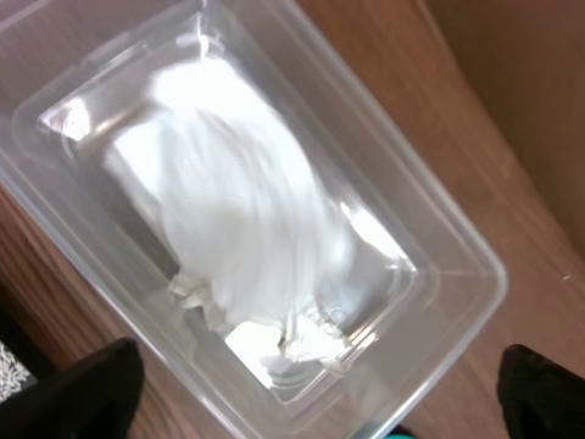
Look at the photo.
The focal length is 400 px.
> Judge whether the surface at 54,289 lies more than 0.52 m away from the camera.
No
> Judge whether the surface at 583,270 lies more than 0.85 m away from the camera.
No
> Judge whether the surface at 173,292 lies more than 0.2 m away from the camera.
Yes
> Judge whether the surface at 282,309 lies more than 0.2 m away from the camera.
Yes
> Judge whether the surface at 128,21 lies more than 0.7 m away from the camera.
No
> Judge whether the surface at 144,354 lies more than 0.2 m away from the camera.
Yes
